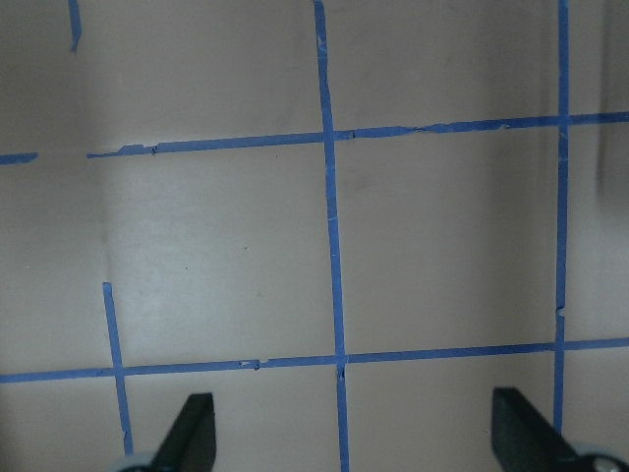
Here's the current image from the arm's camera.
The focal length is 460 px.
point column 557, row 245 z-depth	481 mm
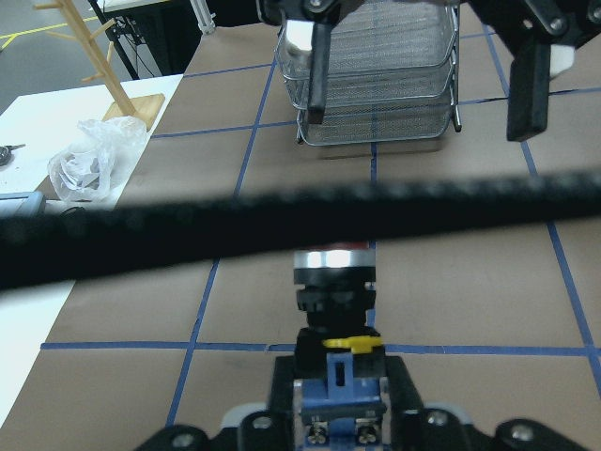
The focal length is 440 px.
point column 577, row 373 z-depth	464 mm
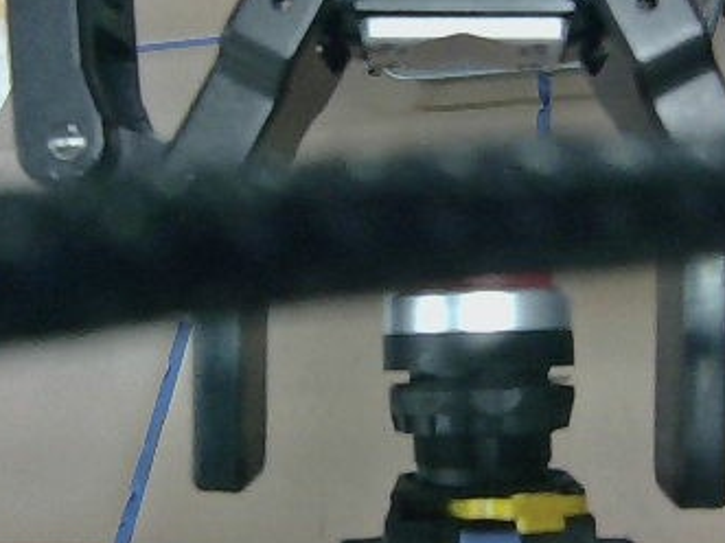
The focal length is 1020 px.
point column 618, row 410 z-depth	569 mm
